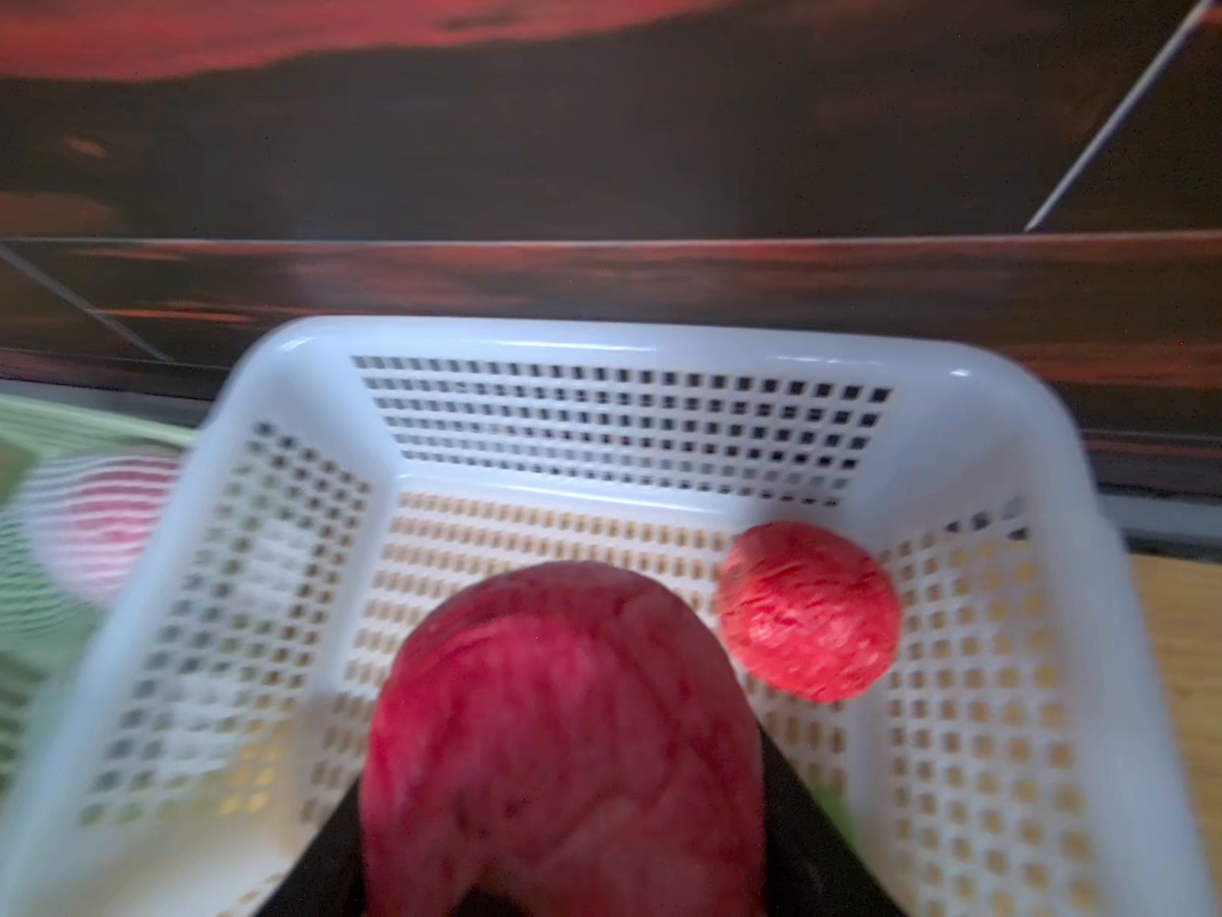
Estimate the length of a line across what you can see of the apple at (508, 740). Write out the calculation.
True size ≈ 5.3 cm
Edge pixels: (369, 740), (758, 740)
Size in the image = 758 - 369 = 389 px
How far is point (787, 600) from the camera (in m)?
0.198
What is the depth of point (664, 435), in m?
0.251
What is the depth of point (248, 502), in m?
0.251
